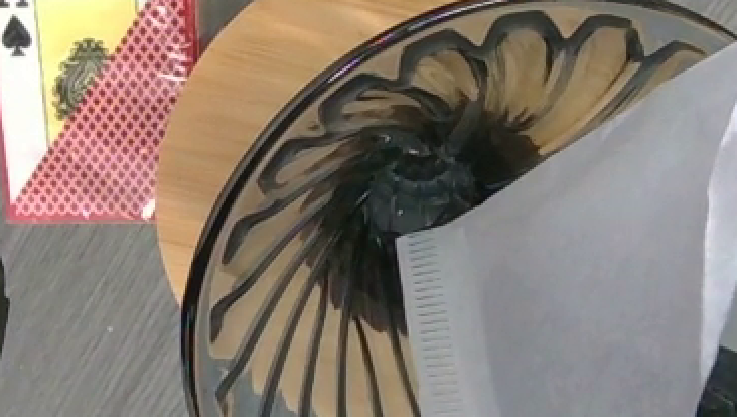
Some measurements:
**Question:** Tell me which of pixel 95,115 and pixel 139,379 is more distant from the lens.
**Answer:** That would be pixel 139,379.

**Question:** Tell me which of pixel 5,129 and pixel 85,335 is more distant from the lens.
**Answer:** That would be pixel 85,335.

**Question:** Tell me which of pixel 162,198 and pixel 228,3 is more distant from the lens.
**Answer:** That would be pixel 228,3.

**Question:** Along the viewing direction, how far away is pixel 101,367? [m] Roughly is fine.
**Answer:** 0.31 metres, roughly.

